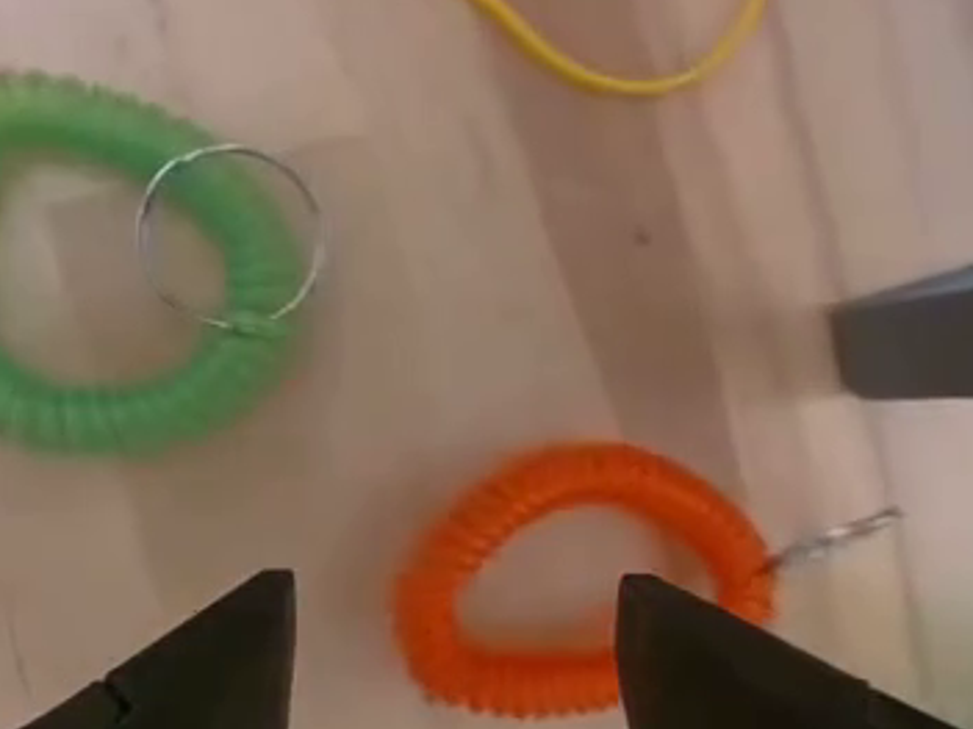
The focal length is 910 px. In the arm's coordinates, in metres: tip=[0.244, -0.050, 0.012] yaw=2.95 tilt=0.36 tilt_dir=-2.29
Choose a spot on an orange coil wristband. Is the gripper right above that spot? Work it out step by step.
Orange coil wristband: pixel (575, 583)
Spot straight below the gripper: (429, 571)
Gap right in the picture ≈ 0.025 m
Gap up in the picture ≈ -0.004 m
Picture right, in the arm's axes = (cos(yaw), sin(yaw)) = (cos(2.95), sin(2.95)) = (-0.982, 0.190)
Picture up, in the arm's axes = (-sin(yaw), cos(yaw)) = (-0.190, -0.982)
Move = gap right × picture right + gap up × picture up = 0.025 × (-0.982, 0.190) + (-0.004) × (-0.190, -0.982) = (-0.024, 0.009) m
New position = tip + move = (0.244, -0.050) + (-0.024, 0.009) = (0.220, -0.041) m
Distance to move = √((-0.024)² + 0.009²) = 0.026 m
Lined up (within 0.02 m)? 0.026 ≥ 0.02, so no
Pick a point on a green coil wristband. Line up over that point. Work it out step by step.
Green coil wristband: pixel (84, 297)
Spot straight below the gripper: (429, 571)
Gap right in the picture ≈ -0.048 m
Gap up in the picture ≈ 0.039 m
Picture right, in the arm's axes = (cos(yaw), sin(yaw)) = (cos(2.95), sin(2.95)) = (-0.982, 0.190)
Picture up, in the arm's axes = (-sin(yaw), cos(yaw)) = (-0.190, -0.982)
Move = gap right × picture right + gap up × picture up = -0.048 × (-0.982, 0.190) + 0.039 × (-0.190, -0.982) = (0.040, -0.047) m
New position = tip + move = (0.244, -0.050) + (0.040, -0.047) = (0.284, -0.097) m
Distance to move = √(0.040² + (-0.047)²) = 0.062 m
Lined up to begin with (within 0.02 m)? 0.062 ≥ 0.02, so no
